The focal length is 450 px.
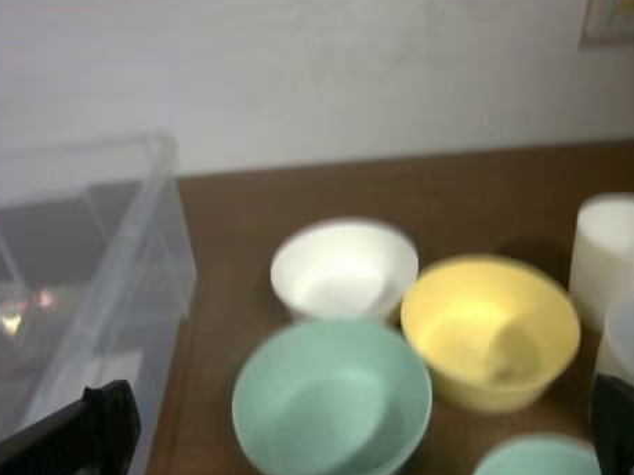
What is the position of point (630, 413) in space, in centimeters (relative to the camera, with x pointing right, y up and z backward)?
(5.7, -3.2, -7.6)

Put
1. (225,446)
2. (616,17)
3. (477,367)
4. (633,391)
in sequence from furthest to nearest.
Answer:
(616,17) → (477,367) → (225,446) → (633,391)

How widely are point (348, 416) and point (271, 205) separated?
0.303 m

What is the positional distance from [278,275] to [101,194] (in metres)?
0.182

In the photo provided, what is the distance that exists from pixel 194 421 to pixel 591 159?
0.549 m

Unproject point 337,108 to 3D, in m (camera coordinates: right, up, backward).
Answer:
(0.028, 0.166, -0.578)

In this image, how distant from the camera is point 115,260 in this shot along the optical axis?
259 millimetres

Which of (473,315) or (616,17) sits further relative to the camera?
(616,17)

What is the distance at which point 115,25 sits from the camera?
20.90 inches

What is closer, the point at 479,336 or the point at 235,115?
the point at 479,336

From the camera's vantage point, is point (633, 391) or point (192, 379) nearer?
point (633, 391)

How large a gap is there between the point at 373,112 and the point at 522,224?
240 mm

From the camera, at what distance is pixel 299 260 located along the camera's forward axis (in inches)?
15.86

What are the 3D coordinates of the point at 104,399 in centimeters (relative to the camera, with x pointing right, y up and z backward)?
(-4.0, -3.1, -8.7)

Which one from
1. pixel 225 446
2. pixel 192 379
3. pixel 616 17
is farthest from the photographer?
pixel 616 17

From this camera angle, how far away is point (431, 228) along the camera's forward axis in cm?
47.1

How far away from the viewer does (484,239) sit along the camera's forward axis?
0.445 meters

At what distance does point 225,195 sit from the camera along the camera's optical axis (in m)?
0.578

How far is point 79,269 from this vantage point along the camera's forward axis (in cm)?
45.4

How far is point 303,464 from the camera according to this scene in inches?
11.01

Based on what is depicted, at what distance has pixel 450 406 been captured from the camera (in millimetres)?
299

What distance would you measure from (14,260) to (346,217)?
331 millimetres

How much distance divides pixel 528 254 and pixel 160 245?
32.9 centimetres
